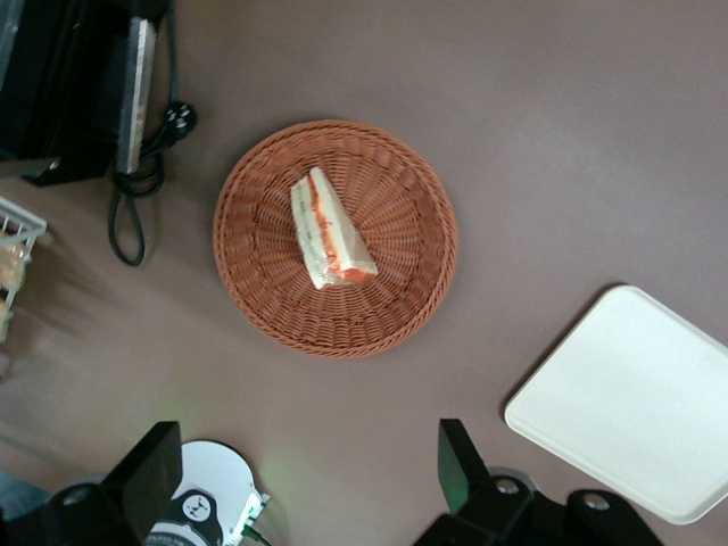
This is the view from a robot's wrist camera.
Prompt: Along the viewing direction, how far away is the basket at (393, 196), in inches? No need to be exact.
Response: about 21 inches

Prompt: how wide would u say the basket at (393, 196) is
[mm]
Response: about 291 millimetres

